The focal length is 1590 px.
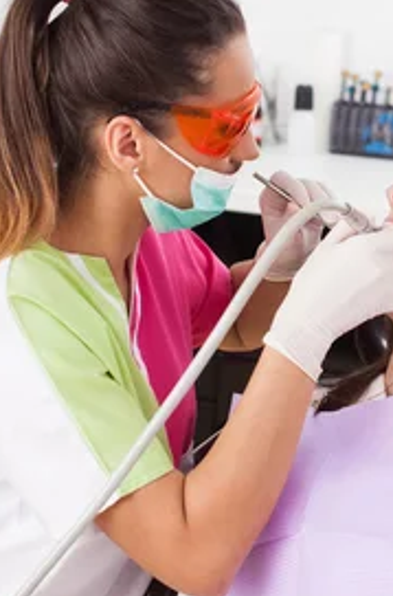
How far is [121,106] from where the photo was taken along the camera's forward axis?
135 cm

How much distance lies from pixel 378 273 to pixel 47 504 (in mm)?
328

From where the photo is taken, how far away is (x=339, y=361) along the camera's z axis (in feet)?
7.46

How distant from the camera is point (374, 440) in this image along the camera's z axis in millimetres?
1356

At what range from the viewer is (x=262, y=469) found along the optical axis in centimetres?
123

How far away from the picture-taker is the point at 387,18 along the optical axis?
3.09 metres

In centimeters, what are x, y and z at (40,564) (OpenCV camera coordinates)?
(-12, 21, 127)

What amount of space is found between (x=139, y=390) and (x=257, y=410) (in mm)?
174

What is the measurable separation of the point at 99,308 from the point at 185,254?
1.03 feet

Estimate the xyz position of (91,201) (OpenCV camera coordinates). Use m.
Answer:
(-0.09, -0.08, 1.40)

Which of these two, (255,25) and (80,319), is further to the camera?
(255,25)

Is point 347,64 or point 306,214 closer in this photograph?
point 306,214

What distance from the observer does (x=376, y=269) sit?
1311 mm

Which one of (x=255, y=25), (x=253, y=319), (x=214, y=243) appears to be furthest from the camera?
(x=255, y=25)

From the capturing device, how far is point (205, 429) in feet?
9.34

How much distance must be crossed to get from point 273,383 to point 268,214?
14.5 inches

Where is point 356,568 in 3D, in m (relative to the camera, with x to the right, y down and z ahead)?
(0.13, 0.22, 1.28)

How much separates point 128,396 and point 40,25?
33 cm

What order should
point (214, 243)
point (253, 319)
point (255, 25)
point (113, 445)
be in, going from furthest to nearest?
1. point (255, 25)
2. point (214, 243)
3. point (253, 319)
4. point (113, 445)

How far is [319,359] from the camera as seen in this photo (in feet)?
4.17

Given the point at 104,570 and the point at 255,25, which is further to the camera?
the point at 255,25

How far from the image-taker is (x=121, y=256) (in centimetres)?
143

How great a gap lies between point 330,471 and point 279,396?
5.3 inches
